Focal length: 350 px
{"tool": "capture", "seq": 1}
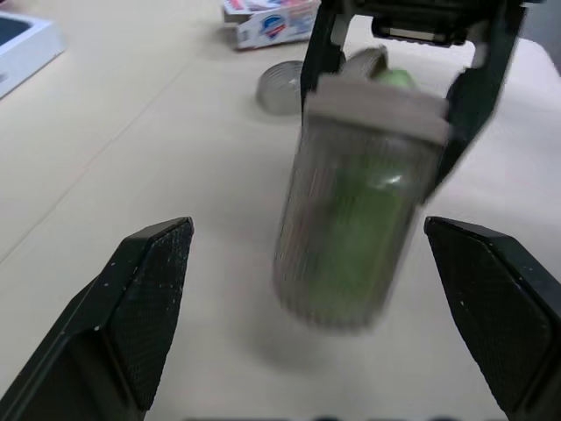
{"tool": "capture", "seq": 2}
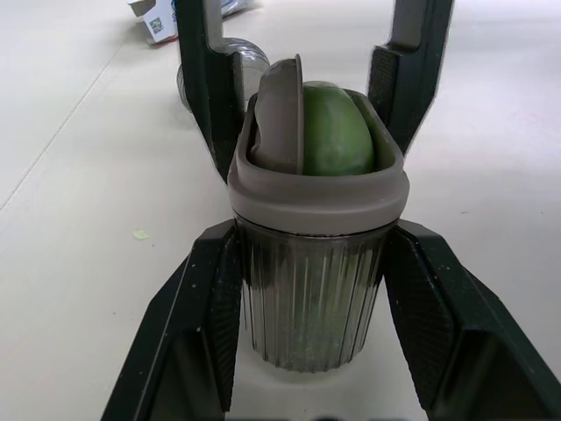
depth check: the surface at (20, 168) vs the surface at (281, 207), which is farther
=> the surface at (20, 168)
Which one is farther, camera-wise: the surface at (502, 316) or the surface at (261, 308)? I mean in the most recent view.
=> The surface at (261, 308) is the farther one.
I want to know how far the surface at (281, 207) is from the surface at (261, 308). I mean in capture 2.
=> roughly 0.036 metres
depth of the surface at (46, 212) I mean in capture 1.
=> It's 0.211 metres away.
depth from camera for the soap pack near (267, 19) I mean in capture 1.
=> 0.337 metres, roughly.
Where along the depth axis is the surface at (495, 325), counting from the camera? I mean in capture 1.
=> Close to 0.070 metres.
